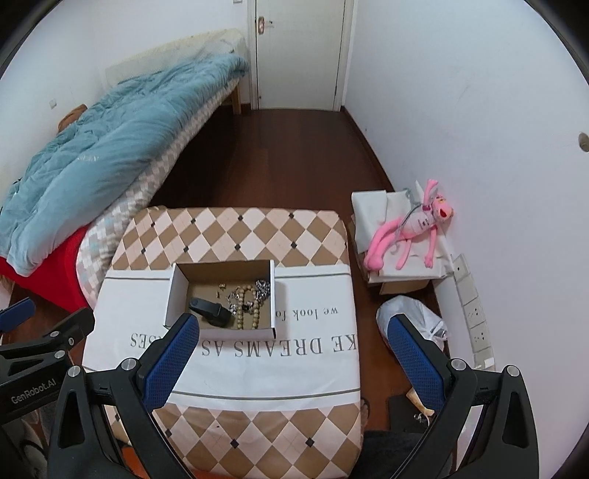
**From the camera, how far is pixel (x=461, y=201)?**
0.64 m.

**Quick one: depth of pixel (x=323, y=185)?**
1.33 m.

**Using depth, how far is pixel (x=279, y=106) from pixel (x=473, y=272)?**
2.29 m.

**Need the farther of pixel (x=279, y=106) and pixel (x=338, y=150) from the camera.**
Pixel (x=279, y=106).

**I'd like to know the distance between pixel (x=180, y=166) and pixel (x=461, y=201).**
1.67 m.

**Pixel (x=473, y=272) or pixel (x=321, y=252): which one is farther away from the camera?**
Pixel (x=473, y=272).

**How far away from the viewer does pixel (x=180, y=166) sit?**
1.42 m.

